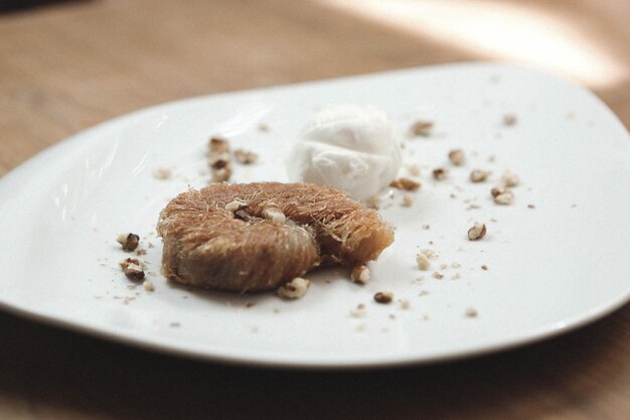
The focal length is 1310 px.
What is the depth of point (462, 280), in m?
0.51
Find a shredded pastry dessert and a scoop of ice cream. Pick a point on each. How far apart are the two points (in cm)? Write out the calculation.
Shredded pastry dessert: pixel (264, 235), depth: about 49.5 cm
Scoop of ice cream: pixel (346, 150), depth: about 57.7 cm
Offset across the image: about 4.9 cm
Depth offset = 57.7 - 49.5 = 8.2 cm
Distance = sqrt(offset across the image^2 + depth offset^2) = sqrt(4.9^2 + 8.2^2) = 9.6 cm
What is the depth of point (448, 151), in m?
0.63
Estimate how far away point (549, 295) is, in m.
0.49
